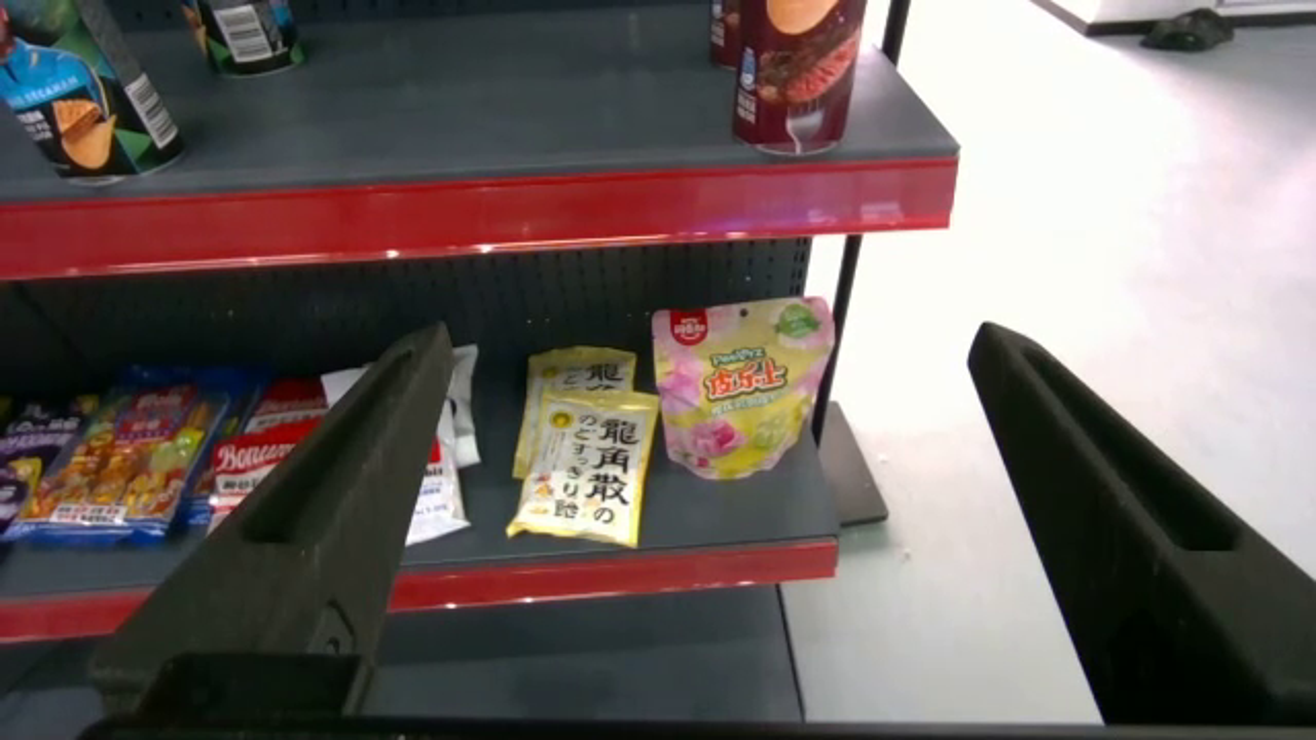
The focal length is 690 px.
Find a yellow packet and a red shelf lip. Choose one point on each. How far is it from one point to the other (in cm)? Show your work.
Yellow packet: at (582, 490), depth: about 72.2 cm
Red shelf lip: at (70, 237), depth: about 38.3 cm
Difference in the image plane: about 32.2 cm
Depth difference = 72.2 - 38.3 = 33.9 cm
Straight-line distance = sqrt(difference in the image plane^2 + depth difference^2) = sqrt(32.2^2 + 33.9^2) = 46.8 cm
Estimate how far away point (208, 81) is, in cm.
50.7
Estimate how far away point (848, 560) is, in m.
1.383
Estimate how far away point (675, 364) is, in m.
0.667
